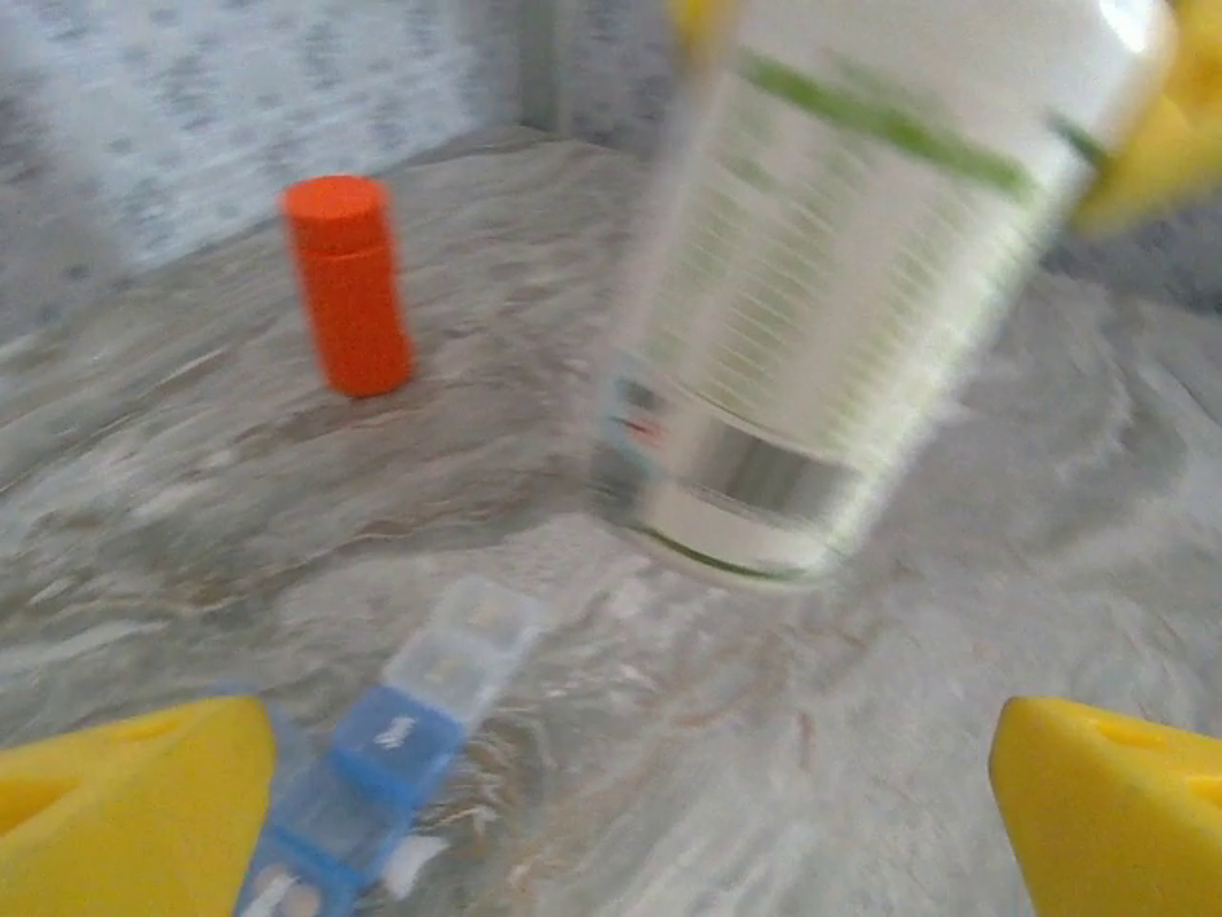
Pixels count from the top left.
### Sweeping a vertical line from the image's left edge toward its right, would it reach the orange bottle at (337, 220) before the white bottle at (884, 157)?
yes

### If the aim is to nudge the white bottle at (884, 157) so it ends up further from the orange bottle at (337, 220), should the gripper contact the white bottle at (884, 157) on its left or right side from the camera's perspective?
left

